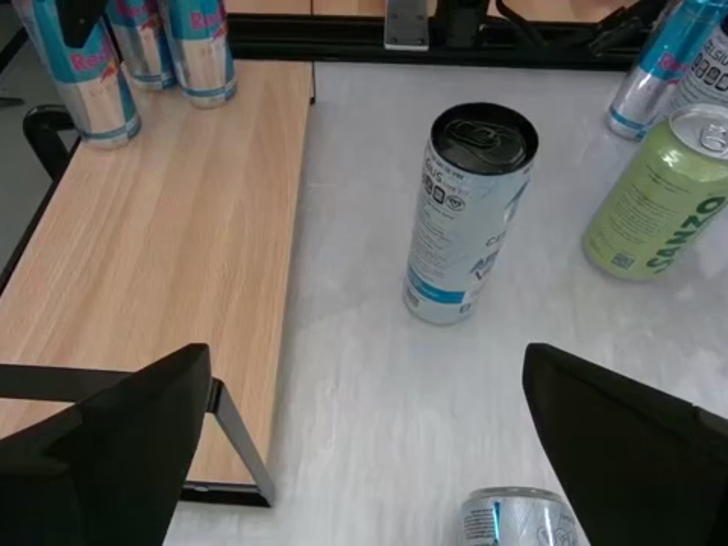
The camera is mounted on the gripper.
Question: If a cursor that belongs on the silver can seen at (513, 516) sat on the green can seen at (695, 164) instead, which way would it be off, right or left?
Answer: right

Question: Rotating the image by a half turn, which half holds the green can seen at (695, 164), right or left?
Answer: left

